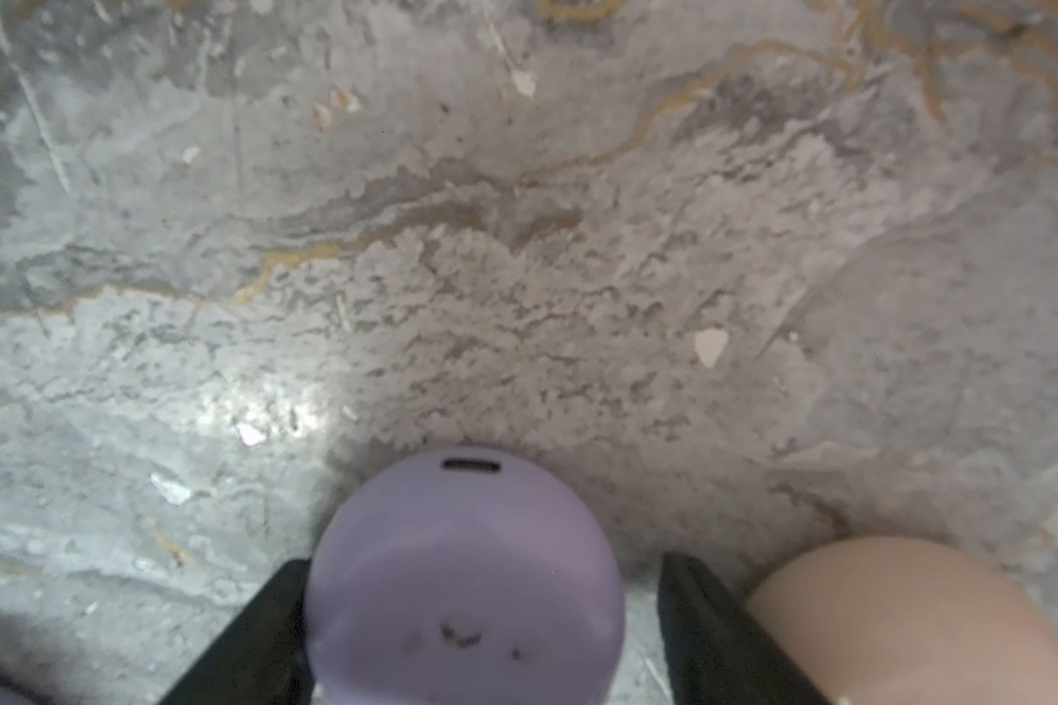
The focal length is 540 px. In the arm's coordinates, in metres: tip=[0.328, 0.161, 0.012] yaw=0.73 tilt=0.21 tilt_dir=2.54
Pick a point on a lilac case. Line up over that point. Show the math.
Lilac case: pixel (466, 606)
Spot straight below the gripper: (499, 587)
Offset right in the image: about -0.003 m
Offset up in the image: about 0.015 m (measured parallel to the ground, though from here the point appears below the landing spot)
Image right, in the arm's axes = (cos(yaw), sin(yaw)) = (cos(0.73), sin(0.73)) = (0.745, 0.667)
Image up, in the arm's axes = (-sin(yaw), cos(yaw)) = (-0.667, 0.745)
Move = offset right * image right + offset up * image up = -0.003 * (0.745, 0.667) + 0.015 * (-0.667, 0.745) = (-0.012, 0.009) m
New position = tip + move = (0.328, 0.161) + (-0.012, 0.009) = (0.316, 0.170) m
Length of the move = sqrt((-0.012)^2 + 0.009^2) = 0.015 m
Lined up before moving (within 0.02 m)? 0.015 < 0.02, so yes
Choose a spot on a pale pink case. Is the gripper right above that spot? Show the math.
Pale pink case: pixel (917, 647)
Spot straight below the gripper: (499, 587)
Offset right in the image: about 0.059 m
Offset up in the image: about 0.009 m (measured parallel to the ground, though from here the point appears below the landing spot)
Image right, in the arm's axes = (cos(yaw), sin(yaw)) = (cos(0.73), sin(0.73)) = (0.745, 0.667)
Image up, in the arm's axes = (-sin(yaw), cos(yaw)) = (-0.667, 0.745)
Move = offset right * image right + offset up * image up = 0.059 * (0.745, 0.667) + 0.009 * (-0.667, 0.745) = (0.038, 0.046) m
New position = tip + move = (0.328, 0.161) + (0.038, 0.046) = (0.366, 0.207) m
Length of the move = sqrt(0.038^2 + 0.046^2) = 0.060 m
Lined up (within 0.02 m)? 0.060 >= 0.02, so no
